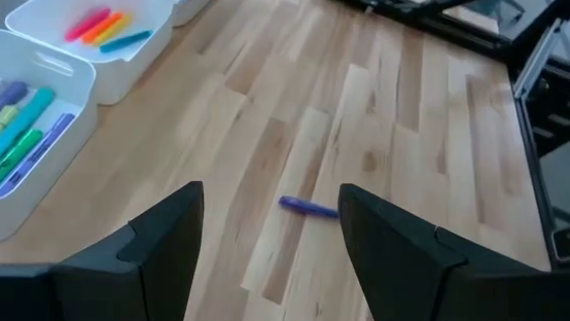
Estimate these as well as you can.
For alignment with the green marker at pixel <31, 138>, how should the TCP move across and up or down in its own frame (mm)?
You'd move 246 mm left and 63 mm down.
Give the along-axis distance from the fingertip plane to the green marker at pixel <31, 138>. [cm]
24.3 cm along the approach axis.
